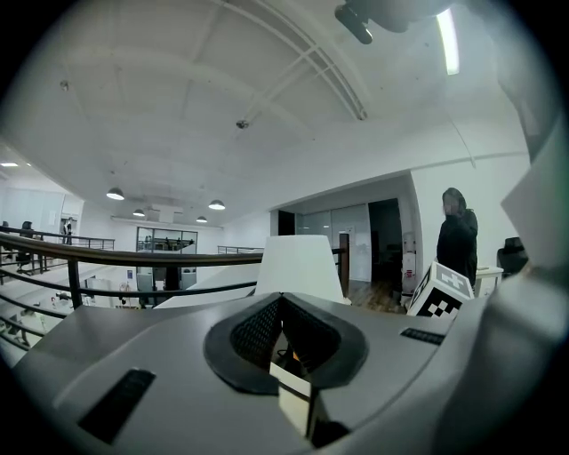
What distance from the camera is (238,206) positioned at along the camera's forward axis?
530.1cm

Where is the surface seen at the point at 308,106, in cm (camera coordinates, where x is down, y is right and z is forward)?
(-237.3, 49.8, 206.1)

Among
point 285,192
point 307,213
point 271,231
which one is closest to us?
point 285,192

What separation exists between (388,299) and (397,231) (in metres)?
2.301

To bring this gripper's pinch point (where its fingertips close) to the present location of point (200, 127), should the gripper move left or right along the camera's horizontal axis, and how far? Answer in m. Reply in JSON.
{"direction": "left", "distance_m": 1.889}

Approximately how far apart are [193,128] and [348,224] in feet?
16.835

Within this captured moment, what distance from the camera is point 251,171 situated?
14.318ft

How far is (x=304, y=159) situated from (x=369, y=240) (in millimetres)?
2994

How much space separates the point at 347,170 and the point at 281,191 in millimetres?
1795

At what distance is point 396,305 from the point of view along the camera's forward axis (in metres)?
1.723

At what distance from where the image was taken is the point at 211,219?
626.6 centimetres

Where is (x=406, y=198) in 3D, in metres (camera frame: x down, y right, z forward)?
(-0.781, 3.322, 2.793)

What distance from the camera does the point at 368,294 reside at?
8.107 ft

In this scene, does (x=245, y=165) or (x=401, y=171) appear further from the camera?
(x=245, y=165)

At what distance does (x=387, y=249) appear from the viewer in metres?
3.497

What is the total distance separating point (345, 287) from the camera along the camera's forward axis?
215.9 centimetres

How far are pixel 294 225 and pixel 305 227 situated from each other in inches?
19.60

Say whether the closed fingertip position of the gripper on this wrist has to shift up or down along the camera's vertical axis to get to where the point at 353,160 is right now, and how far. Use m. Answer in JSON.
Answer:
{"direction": "up", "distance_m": 1.304}

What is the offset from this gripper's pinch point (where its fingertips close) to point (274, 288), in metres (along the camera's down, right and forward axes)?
(0.060, -0.023, 0.127)

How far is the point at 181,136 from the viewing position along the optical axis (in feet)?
8.109

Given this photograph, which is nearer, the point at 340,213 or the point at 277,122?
the point at 277,122

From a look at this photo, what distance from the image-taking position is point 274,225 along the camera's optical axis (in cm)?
446.2

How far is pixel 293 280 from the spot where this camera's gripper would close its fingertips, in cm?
12.9

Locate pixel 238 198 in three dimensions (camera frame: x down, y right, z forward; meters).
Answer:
(-1.218, -1.823, 5.383)

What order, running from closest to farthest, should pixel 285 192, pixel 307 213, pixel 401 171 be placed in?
pixel 401 171, pixel 285 192, pixel 307 213

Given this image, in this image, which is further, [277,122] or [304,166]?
[304,166]

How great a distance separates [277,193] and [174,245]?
230.60 inches
